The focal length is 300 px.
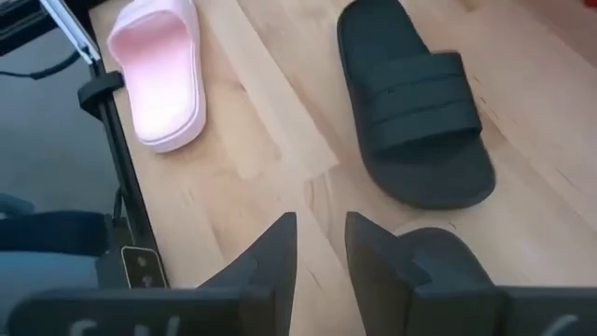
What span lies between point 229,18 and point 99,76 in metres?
0.189

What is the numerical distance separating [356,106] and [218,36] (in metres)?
0.220

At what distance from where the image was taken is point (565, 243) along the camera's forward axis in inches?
9.18

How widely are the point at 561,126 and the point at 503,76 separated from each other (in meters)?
0.068

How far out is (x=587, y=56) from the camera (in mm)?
282

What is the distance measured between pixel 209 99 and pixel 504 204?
31.4cm

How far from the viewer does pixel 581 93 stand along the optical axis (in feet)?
0.889

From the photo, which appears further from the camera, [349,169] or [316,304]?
[349,169]

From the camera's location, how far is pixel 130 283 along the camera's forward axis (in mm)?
233

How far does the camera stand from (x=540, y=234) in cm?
23.8

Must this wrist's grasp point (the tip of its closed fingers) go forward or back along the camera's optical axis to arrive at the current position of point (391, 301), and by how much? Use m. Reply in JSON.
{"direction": "back", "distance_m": 0.041}

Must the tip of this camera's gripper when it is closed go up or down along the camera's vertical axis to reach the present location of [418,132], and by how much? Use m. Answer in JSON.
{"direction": "up", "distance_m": 0.049}

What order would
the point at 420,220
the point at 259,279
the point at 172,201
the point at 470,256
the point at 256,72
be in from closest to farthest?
the point at 259,279 → the point at 470,256 → the point at 420,220 → the point at 172,201 → the point at 256,72

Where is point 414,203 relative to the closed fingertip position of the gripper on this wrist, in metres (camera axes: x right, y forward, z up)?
(0.090, 0.144, -0.010)

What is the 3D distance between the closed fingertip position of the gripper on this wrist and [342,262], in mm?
165

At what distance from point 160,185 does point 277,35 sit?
0.732 feet

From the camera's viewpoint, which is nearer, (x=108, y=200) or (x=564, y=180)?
(x=564, y=180)

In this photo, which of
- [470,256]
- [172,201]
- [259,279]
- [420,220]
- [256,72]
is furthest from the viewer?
[256,72]

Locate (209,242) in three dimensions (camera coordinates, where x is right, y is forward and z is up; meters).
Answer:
(-0.083, 0.289, -0.070)

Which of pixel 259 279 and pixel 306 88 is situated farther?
pixel 306 88

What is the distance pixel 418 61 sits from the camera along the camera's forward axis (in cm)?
25.4

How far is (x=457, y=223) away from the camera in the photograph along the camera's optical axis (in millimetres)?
253

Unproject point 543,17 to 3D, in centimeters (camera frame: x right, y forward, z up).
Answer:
(25.5, 30.5, 15.6)

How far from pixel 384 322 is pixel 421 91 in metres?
0.218

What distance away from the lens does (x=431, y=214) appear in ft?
0.851

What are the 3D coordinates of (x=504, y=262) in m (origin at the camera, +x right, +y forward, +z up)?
(0.166, 0.237, -0.074)

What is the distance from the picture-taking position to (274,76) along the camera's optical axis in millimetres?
344
